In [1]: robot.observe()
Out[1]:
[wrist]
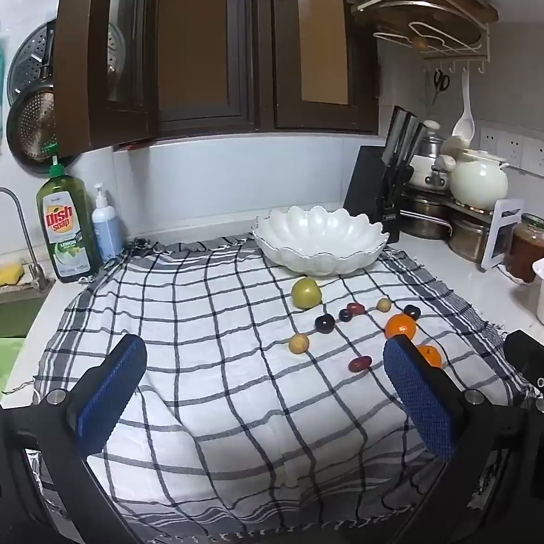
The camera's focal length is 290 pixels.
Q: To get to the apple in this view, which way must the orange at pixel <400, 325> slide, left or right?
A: Left.
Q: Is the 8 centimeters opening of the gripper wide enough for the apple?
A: Yes.
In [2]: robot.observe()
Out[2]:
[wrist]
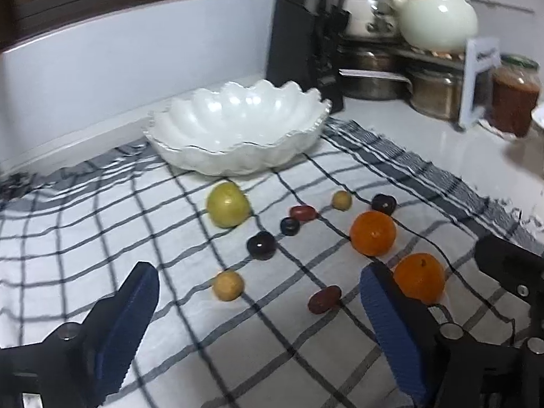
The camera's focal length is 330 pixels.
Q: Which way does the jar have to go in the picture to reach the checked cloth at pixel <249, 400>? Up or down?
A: Down.
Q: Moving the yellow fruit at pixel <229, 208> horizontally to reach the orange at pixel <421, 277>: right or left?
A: Right.
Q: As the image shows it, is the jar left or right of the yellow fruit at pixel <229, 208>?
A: Right.
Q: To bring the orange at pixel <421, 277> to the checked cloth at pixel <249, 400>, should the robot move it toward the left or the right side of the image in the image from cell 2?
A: Left.
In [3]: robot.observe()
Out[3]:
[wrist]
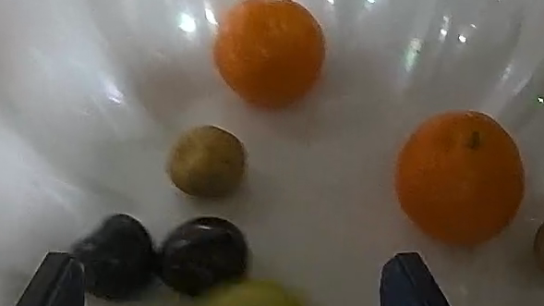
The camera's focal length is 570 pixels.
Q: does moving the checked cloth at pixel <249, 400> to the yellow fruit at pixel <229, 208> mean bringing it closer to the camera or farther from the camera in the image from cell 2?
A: Farther.
